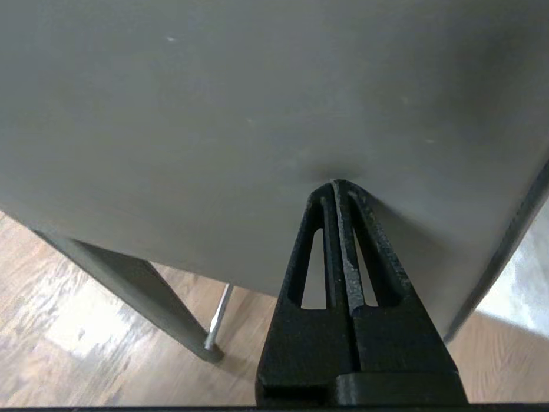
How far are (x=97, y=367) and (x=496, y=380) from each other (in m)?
0.801

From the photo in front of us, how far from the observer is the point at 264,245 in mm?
197

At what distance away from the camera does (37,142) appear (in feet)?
0.617

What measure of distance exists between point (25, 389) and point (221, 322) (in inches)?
17.43

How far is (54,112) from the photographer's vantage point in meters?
0.165

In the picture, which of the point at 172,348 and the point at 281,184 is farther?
the point at 172,348

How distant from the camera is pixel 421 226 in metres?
0.134

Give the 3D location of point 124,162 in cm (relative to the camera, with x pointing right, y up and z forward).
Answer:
(-6.8, 2.0, 17.9)

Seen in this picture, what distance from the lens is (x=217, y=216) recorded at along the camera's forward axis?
0.191m

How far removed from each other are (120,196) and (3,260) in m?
1.070

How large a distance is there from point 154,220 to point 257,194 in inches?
3.37

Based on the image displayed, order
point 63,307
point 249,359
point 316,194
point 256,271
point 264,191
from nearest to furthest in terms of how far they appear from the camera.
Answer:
point 316,194, point 264,191, point 256,271, point 249,359, point 63,307

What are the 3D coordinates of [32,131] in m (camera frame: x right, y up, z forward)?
(-0.110, 0.034, 0.181)

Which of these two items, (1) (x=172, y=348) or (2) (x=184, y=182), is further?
(1) (x=172, y=348)

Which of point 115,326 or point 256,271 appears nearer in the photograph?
point 256,271

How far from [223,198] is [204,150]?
0.100 ft

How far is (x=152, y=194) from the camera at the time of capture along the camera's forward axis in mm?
196

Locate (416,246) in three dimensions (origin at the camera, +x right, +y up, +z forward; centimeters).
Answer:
(5.5, -1.6, 14.4)

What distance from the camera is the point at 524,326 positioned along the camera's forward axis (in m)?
0.693

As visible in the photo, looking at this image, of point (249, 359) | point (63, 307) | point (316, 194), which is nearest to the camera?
point (316, 194)

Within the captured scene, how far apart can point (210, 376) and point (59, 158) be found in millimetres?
686

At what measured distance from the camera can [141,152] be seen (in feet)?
0.551

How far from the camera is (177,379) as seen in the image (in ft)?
2.581
